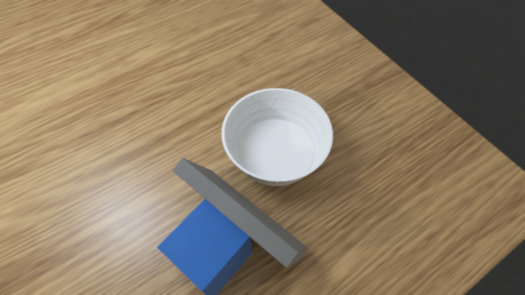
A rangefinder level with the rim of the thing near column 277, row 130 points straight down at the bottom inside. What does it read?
Roughly 5cm

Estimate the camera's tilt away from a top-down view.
Roughly 31°

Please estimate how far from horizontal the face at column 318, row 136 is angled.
Roughly 71°

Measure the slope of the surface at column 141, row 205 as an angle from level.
Roughly 0°

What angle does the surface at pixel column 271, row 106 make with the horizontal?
Roughly 71°

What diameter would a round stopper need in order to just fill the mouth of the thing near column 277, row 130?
Roughly 13cm

